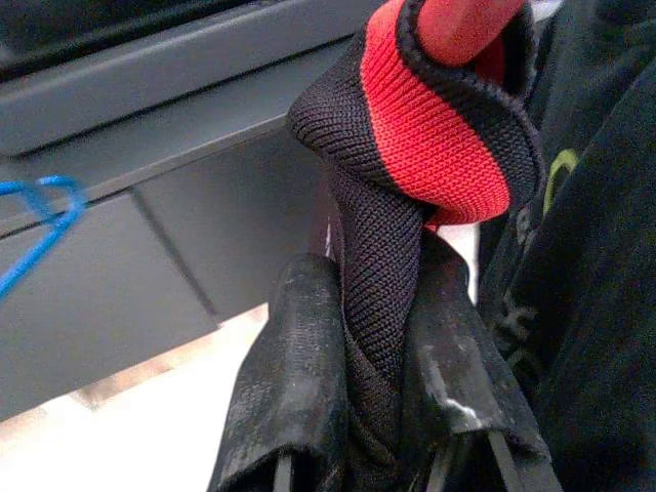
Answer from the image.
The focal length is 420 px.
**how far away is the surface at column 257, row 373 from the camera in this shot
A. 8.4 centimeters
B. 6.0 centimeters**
B. 6.0 centimeters

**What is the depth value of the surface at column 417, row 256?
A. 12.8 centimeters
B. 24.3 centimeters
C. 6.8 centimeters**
C. 6.8 centimeters

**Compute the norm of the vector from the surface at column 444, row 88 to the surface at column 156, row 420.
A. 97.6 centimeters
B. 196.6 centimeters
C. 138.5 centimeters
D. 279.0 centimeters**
A. 97.6 centimeters

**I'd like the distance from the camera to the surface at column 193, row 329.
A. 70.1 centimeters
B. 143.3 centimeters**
A. 70.1 centimeters

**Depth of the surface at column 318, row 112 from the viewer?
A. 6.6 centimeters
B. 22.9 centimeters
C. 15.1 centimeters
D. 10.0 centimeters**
A. 6.6 centimeters

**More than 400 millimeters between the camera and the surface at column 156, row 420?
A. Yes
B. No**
A. Yes

